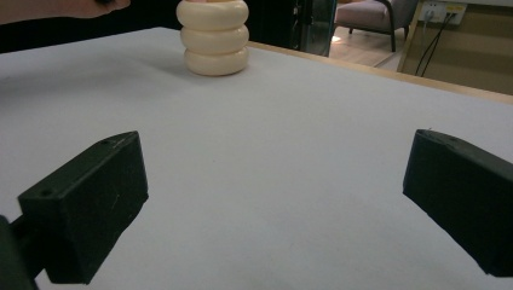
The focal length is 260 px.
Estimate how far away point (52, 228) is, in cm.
5.5
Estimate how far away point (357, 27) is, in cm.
317.0
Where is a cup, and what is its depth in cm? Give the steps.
Position in the image: (213, 36)
Edge pixels: (180, 38), (248, 38)
Size in the image = 248 − 180 = 68 px
Real size ≈ 9.8 cm
Depth = focal length × real size ÷ size in the image = 260 × 9.8 ÷ 68 = 37.5 cm
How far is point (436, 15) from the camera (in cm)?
122.6
